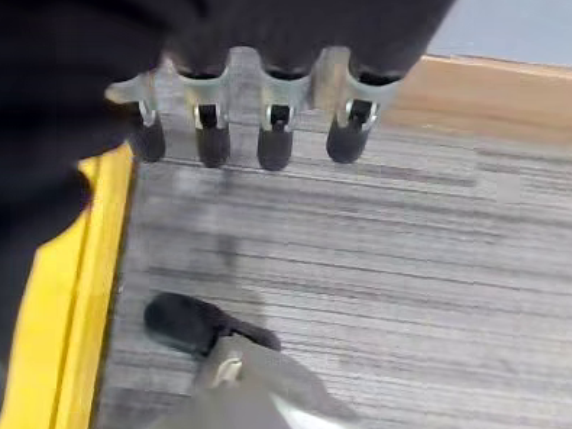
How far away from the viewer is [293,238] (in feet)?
2.071

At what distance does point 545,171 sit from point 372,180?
23.2 centimetres

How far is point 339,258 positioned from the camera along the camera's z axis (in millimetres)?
635

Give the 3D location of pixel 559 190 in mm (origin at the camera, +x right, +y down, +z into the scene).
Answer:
(365, -33, 682)

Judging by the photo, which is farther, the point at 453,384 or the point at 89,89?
the point at 453,384

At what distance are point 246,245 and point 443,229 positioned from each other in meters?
0.267

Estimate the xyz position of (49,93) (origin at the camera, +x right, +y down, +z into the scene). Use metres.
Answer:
(-0.034, -0.017, 0.061)

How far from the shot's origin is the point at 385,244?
645 mm

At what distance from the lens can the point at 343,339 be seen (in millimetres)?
624

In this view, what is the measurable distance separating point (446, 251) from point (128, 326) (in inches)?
17.18

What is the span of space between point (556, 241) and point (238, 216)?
42.8cm

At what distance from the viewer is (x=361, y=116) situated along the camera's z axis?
6.15 inches

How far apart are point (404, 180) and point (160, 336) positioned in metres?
0.390

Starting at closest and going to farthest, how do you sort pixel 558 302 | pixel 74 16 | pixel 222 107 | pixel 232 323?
pixel 74 16
pixel 222 107
pixel 232 323
pixel 558 302

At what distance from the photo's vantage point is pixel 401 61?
0.117m

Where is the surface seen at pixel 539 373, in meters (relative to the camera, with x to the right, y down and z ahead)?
(0.325, 0.206, 0.659)

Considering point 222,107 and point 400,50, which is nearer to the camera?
point 400,50

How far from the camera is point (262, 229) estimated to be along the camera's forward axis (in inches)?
24.74

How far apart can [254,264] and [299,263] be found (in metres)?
0.061

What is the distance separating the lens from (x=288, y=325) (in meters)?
0.619

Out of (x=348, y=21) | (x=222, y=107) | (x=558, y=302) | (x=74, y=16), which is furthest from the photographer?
(x=558, y=302)

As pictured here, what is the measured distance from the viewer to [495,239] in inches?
26.20

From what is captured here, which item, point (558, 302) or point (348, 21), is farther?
point (558, 302)
